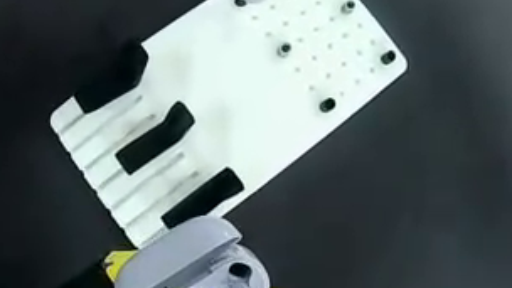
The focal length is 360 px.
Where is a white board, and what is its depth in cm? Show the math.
Position in the image: (255, 93)
Edge pixels: (173, 24), (283, 169)
Apparent span = √((283 - 173)² + (169 - 24)²) = 182 px
Physical span ≈ 15.7 cm
Distance = focal length · physical span / apparent span = 360 · 15.7 / 182 = 31.1 cm
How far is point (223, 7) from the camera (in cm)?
29.3
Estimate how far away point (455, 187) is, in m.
0.32
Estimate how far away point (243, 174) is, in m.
0.29
